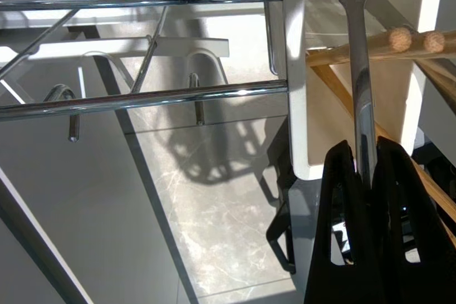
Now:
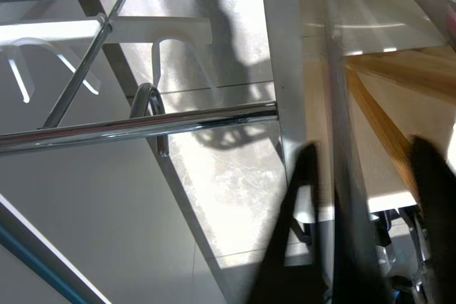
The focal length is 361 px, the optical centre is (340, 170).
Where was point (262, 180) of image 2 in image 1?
[246, 215]
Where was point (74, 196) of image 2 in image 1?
[78, 213]
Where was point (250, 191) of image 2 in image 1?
[234, 226]
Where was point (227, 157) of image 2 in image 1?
[213, 192]
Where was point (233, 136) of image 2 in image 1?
[219, 171]
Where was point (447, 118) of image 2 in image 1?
[402, 95]
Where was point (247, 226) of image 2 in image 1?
[230, 264]
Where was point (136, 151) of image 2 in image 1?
[129, 181]
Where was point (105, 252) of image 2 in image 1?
[101, 270]
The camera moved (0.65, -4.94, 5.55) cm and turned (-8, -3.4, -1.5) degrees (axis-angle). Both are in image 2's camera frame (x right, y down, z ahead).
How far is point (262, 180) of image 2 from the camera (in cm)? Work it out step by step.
Match in image 1: (246, 215)
Lens distortion: small
With the camera's turn undone = (246, 215) rotated by (8, 3.4, 1.5) degrees = (269, 162)
Parallax in y = 162 - 180 = -18 px
Pixels from centre = 162 - 170 = -8 px
Depth = (focal length · move down - pixels from centre · move ahead) / parallax = (361 · (-4.94) - (-8) · 5.55) / (-18) = (-1783.34 - (-44.4)) / (-18) = -1738.94 / (-18) = 96.6 cm
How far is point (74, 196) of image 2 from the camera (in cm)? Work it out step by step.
Match in image 1: (78, 213)
Lens distortion: small
With the camera's turn undone = (78, 213) rotated by (8, 3.4, 1.5) degrees = (110, 155)
Parallax in y = 155 - 196 = -41 px
Pixels from centre = 155 - 170 = -15 px
Depth = (focal length · move down - pixels from centre · move ahead) / parallax = (361 · (-4.94) - (-15) · 5.55) / (-41) = (-1783.34 - (-83.25)) / (-41) = -1700.09 / (-41) = 41.5 cm
